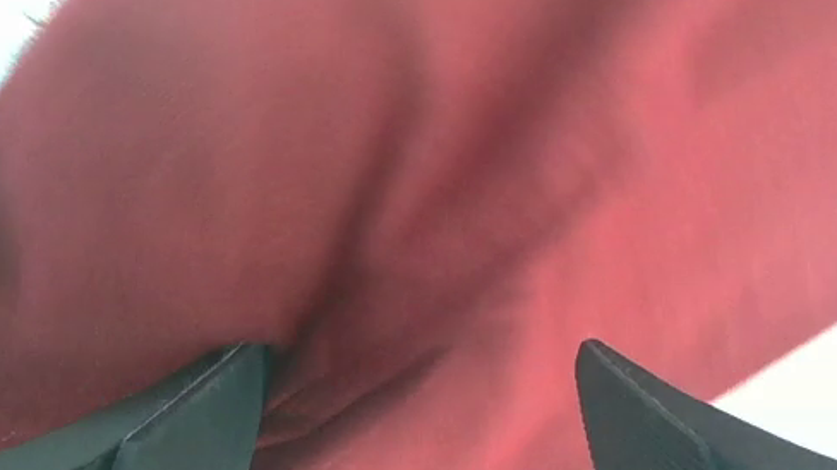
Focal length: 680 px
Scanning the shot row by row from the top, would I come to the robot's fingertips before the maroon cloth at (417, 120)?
No.

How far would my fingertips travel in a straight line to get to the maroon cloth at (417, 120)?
Approximately 5.1 centimetres.

